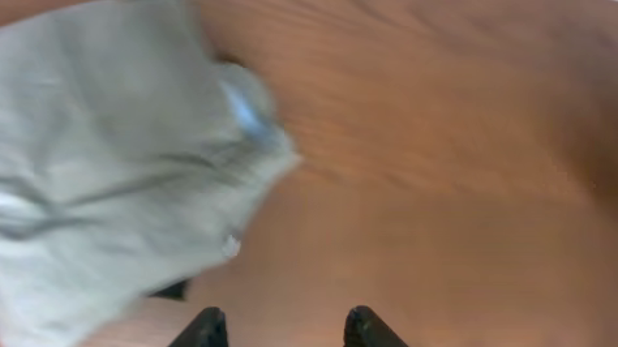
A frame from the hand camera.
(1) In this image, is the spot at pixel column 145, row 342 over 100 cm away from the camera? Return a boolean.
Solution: False
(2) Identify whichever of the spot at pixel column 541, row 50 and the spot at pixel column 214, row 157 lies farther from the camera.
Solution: spot at pixel column 541, row 50
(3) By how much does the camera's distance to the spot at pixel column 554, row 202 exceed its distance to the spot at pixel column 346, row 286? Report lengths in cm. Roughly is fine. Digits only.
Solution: 11
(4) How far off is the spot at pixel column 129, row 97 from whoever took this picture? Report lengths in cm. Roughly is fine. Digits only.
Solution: 34
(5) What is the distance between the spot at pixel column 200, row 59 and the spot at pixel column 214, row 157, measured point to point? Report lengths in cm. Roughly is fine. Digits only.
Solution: 10
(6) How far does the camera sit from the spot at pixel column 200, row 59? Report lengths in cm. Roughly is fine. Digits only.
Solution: 38
